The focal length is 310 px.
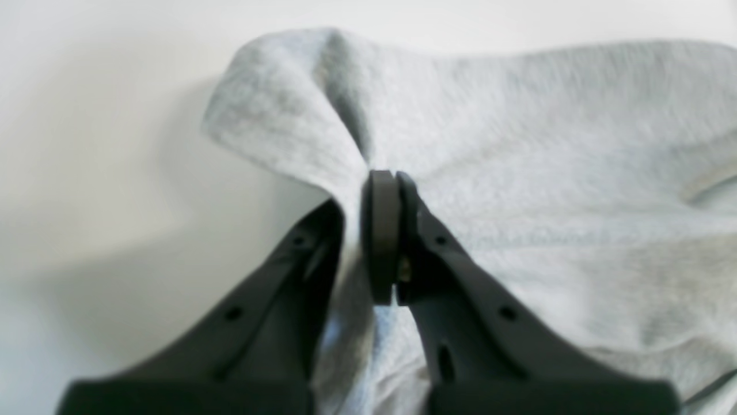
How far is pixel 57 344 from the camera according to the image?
164 millimetres

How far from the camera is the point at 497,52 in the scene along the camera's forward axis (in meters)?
0.17

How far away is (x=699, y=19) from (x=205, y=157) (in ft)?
0.96

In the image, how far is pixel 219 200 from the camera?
16.5 cm

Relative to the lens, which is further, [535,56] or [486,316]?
[535,56]

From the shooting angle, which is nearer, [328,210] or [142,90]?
[328,210]

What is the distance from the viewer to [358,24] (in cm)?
17.0

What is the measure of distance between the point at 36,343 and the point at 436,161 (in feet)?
0.77

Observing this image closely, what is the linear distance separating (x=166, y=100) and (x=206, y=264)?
0.09 metres

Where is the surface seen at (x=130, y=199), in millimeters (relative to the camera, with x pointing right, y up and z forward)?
(-130, 6, 166)

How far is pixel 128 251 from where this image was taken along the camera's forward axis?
16.6 cm

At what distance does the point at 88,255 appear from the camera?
16.6 cm

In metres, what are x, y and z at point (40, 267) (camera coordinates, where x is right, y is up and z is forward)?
(-0.181, -0.031, 0.166)

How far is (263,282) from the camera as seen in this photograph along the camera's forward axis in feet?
0.23

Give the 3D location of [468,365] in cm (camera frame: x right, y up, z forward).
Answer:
(2.0, -3.2, 6.5)

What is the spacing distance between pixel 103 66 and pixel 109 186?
66 mm

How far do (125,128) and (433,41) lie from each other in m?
0.17

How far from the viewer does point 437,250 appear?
0.268 ft

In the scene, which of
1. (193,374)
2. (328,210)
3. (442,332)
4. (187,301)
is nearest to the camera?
(193,374)

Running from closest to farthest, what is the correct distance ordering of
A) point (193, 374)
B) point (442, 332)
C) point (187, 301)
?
point (193, 374) < point (442, 332) < point (187, 301)

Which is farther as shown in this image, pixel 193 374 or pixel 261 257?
pixel 261 257

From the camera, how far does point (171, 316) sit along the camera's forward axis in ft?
0.54

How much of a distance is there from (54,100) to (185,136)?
77 mm
